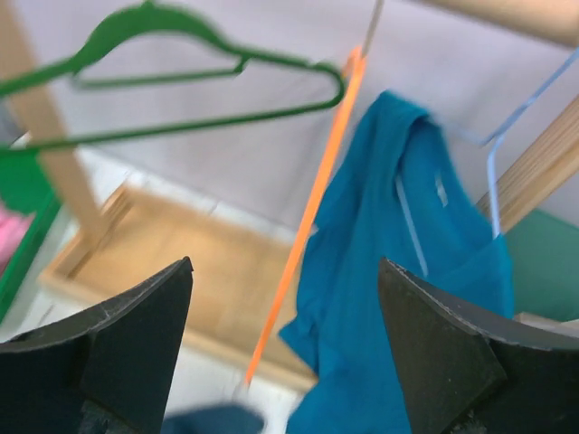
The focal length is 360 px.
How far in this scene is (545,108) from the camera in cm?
42.7

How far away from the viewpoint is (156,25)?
0.937ft

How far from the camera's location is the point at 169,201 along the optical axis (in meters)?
0.698

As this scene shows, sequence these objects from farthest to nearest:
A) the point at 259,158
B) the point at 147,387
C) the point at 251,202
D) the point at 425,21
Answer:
the point at 251,202 > the point at 259,158 > the point at 425,21 > the point at 147,387

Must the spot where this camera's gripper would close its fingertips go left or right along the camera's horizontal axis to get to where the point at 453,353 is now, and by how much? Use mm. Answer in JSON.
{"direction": "right", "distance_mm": 40}

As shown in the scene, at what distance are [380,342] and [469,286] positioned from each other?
16.3 cm

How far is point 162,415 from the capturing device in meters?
0.112

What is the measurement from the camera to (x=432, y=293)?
10.3 centimetres

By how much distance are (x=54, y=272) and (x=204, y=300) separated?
249 mm

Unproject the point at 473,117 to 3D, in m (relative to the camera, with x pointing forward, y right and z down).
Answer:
(0.463, 0.245, -0.133)

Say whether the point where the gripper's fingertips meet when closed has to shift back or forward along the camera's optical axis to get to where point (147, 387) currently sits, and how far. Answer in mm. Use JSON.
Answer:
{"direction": "back", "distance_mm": 49}

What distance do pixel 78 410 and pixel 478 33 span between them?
482mm

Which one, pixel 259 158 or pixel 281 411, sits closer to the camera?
pixel 281 411

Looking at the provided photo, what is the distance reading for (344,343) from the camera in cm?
50.8

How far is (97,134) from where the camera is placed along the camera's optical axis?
779 millimetres

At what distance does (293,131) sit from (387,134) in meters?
0.221

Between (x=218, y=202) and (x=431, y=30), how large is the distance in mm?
532

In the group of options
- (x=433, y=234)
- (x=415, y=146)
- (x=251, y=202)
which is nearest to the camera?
(x=433, y=234)

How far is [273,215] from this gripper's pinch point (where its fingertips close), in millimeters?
623

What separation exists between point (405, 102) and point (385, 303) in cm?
31.6

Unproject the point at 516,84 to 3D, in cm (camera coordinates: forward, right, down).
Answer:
(41.9, 27.4, -16.0)

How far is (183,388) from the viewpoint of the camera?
1.821 ft

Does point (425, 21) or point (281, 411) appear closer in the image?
point (425, 21)

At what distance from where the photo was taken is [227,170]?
2.353 feet

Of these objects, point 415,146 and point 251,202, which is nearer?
point 415,146

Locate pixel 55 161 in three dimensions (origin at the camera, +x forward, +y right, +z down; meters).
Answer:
(0.475, -0.315, -0.077)

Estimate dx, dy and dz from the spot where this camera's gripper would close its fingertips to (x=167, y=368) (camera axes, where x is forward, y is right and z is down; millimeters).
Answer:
(-32, -38, 30)
